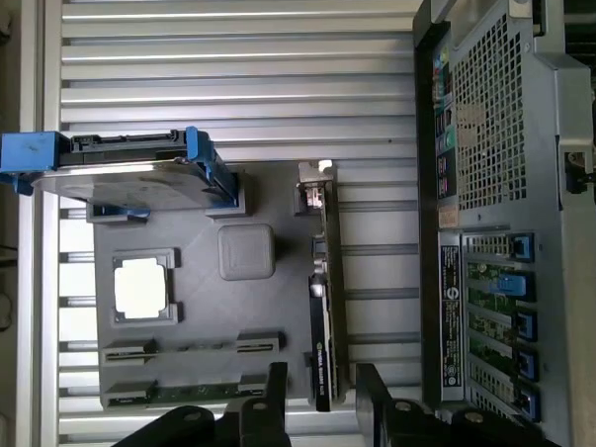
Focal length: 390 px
Depth reading at the square CPU chip at x=138, y=285? (Unit: cm) 32.3 cm.
Depth reading at the gpu at x=323, y=289? (Unit: cm) 26.8 cm.
Depth reading at the surface at x=226, y=109? (Unit: cm) 35.8 cm.
Depth reading at the surface at x=130, y=405? (Unit: cm) 30.0 cm.
